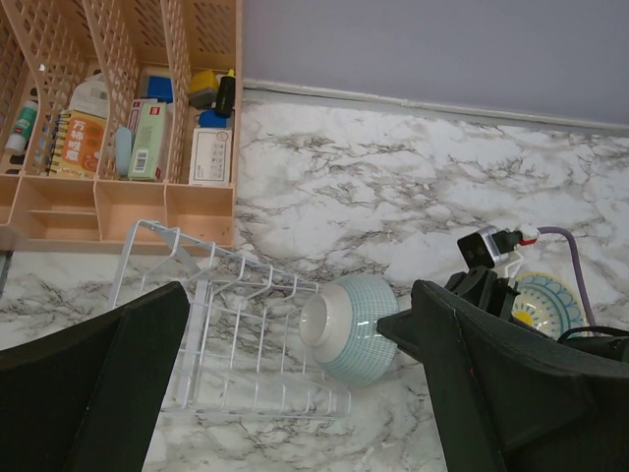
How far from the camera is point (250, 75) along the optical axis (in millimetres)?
641

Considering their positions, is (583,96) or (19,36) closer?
(19,36)

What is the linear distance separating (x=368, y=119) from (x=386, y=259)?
0.839ft

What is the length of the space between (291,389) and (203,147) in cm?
35.5

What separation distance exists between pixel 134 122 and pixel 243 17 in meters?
0.21

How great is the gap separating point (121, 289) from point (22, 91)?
13.39 inches

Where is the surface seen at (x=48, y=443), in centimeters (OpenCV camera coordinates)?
(-5.2, 3.9, 7.4)

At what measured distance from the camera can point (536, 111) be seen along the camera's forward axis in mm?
736

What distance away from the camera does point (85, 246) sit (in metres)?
0.49

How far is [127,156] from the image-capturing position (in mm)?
508

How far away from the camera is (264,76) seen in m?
0.64

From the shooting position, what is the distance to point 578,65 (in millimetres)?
638

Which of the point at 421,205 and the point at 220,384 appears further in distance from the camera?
the point at 421,205

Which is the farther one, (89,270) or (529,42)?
(529,42)

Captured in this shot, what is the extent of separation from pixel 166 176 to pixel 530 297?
0.52 m

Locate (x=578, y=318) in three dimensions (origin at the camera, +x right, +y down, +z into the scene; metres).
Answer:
(0.344, 0.101, 0.503)

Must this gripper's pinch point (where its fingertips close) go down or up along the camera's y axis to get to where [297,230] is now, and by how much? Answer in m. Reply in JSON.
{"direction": "up", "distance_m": 0.034}

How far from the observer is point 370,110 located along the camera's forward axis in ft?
2.23

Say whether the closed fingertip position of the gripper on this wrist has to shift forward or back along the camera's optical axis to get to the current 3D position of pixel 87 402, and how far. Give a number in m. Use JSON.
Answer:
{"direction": "back", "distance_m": 0.063}

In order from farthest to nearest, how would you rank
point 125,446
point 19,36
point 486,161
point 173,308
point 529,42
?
point 486,161
point 529,42
point 19,36
point 173,308
point 125,446

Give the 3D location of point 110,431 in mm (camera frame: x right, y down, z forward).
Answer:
(-52, 48, 95)

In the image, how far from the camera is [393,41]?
1.936 feet

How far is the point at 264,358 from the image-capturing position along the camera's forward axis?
0.50 meters

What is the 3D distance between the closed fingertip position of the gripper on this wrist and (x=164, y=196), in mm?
374

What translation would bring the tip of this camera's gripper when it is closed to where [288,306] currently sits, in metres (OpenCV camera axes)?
(-0.034, 0.071, 0.383)

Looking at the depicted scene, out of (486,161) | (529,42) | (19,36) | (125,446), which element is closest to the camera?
(125,446)

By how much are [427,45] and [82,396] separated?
25.75 inches
